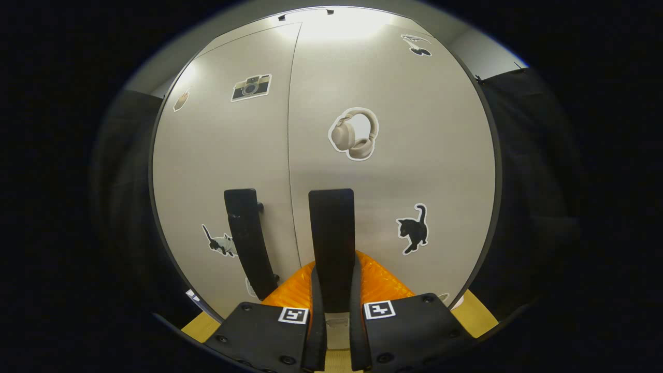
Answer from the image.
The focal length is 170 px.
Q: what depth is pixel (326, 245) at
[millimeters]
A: 113 millimeters
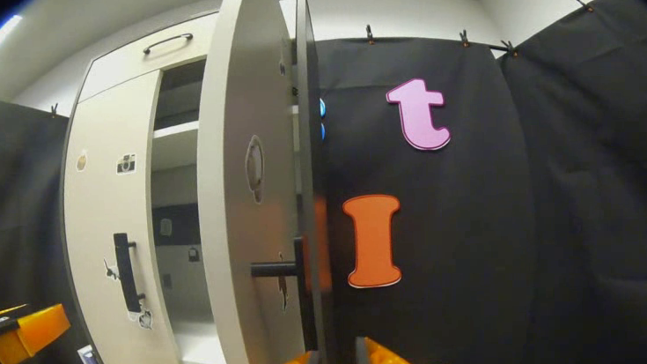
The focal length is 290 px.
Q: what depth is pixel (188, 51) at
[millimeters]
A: 227 millimeters
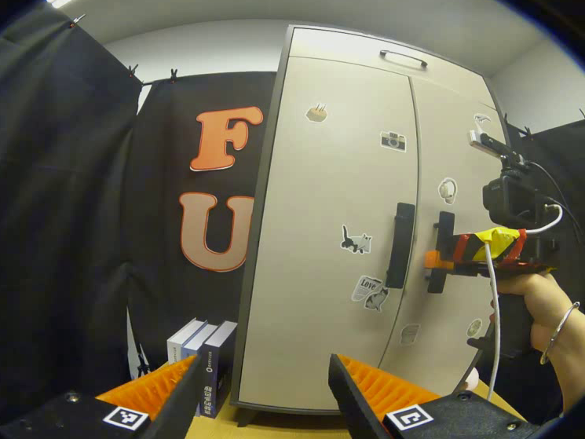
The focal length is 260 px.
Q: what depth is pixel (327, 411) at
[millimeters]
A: 378 millimeters
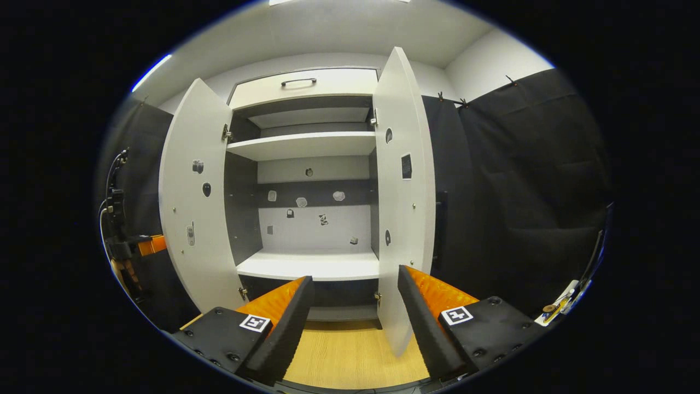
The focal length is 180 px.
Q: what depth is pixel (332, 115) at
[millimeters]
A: 316 millimeters
